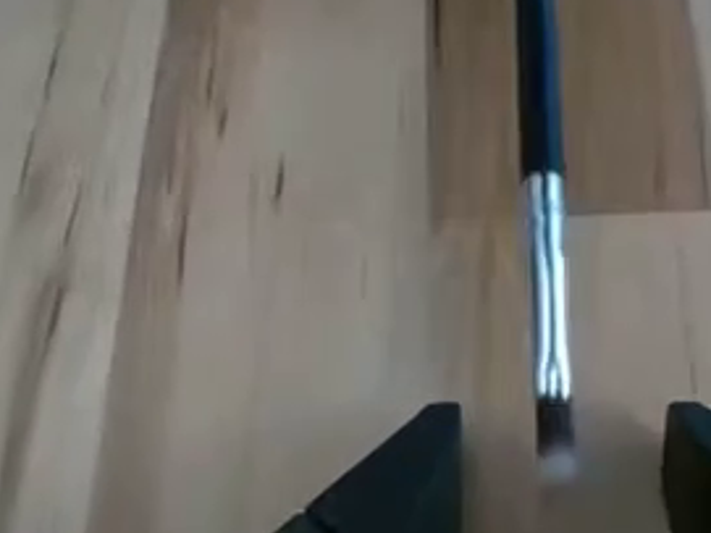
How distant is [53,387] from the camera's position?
123 millimetres

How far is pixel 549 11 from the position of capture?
0.452ft

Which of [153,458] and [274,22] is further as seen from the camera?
[274,22]

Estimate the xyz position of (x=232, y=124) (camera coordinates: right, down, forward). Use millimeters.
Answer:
(-18, -22, 138)

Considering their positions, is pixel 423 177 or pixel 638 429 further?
pixel 423 177

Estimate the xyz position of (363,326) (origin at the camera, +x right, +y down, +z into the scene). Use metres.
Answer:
(0.002, 0.008, 0.119)

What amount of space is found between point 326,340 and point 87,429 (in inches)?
1.32

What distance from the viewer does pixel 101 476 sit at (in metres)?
0.116

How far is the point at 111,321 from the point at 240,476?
0.099 ft

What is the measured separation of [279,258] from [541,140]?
43 mm

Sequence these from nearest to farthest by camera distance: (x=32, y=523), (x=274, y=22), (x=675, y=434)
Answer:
(x=675, y=434) → (x=32, y=523) → (x=274, y=22)

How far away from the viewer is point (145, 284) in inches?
5.03

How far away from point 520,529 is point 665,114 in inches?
2.62

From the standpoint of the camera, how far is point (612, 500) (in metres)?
0.103

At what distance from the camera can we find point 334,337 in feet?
0.392

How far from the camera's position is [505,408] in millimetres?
111

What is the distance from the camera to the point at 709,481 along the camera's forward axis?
8.3 centimetres

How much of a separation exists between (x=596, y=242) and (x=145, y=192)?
6.8cm

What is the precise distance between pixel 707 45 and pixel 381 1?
54 mm

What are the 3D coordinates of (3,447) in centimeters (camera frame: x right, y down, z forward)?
(-4.6, 2.4, 12.1)

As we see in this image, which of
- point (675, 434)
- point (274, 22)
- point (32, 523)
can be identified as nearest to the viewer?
point (675, 434)

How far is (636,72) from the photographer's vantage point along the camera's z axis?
130 mm
